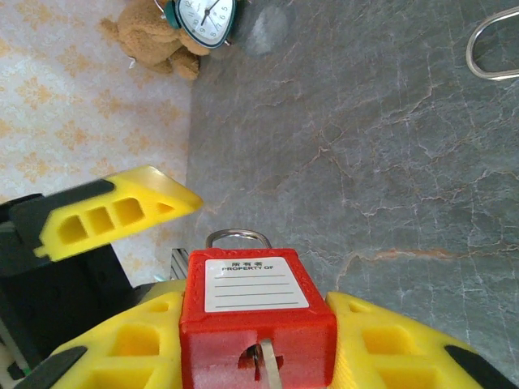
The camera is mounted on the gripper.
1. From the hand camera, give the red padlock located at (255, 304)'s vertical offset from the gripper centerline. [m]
0.013 m up
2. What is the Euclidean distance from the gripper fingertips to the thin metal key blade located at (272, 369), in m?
0.026 m
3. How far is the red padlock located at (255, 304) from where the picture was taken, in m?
0.079 m
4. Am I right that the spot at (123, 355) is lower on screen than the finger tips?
yes
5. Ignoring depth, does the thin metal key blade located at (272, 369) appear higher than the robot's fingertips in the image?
no
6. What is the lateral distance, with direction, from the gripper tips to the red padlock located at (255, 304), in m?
0.002 m to the left
